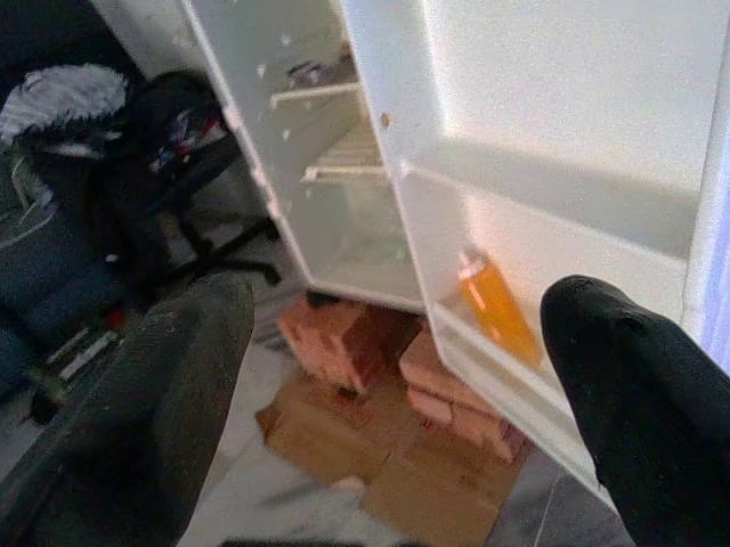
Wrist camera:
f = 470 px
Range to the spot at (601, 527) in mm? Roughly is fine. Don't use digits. seven hundred sixty-one millimetres
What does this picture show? Two dark gripper fingers reach toward an open white fridge-like cabinet holding an orange bottle, with reddish bricks and flattened cardboard on the floor beneath it.
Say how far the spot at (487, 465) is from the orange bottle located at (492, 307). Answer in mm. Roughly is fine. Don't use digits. four hundred four millimetres
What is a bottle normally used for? It is used to hold and pour liquids.
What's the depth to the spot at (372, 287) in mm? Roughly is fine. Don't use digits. nine hundred ninety-one millimetres
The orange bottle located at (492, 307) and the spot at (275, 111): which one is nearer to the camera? the orange bottle located at (492, 307)
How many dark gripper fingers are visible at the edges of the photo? Two fingers
